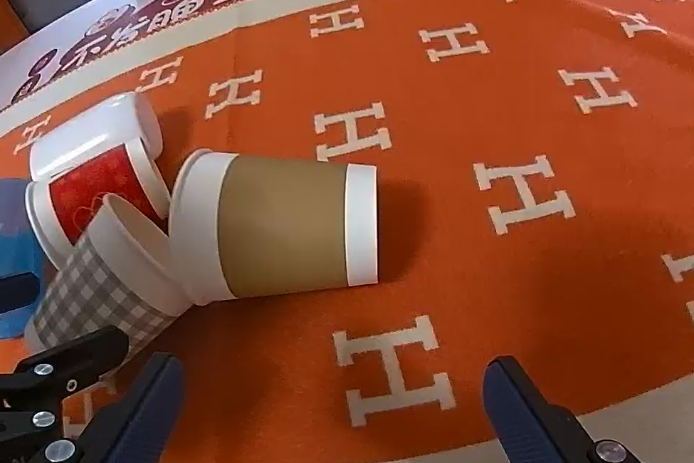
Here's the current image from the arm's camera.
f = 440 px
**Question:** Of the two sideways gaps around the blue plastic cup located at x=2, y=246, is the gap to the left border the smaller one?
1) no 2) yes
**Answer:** 2

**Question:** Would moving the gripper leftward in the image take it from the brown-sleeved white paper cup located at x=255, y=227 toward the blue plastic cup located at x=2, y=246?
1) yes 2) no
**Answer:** 1

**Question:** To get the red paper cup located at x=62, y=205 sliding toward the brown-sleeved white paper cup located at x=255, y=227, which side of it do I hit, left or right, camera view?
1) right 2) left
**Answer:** 2

